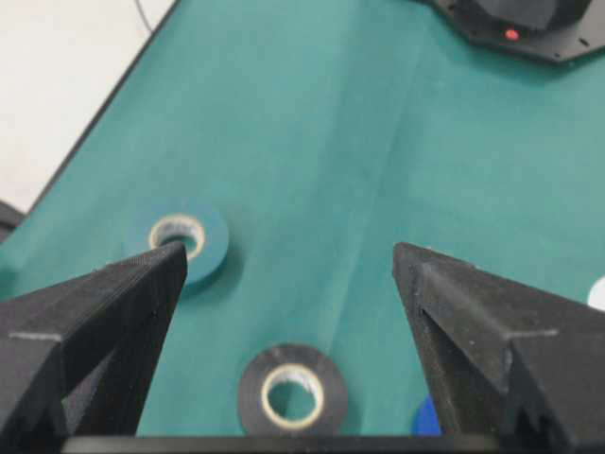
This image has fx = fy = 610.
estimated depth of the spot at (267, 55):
55.2 centimetres
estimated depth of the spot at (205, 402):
37.0 centimetres
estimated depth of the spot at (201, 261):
40.7 centimetres
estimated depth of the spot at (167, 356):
38.4 centimetres
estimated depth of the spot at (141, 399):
12.6 centimetres
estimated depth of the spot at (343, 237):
44.8 centimetres
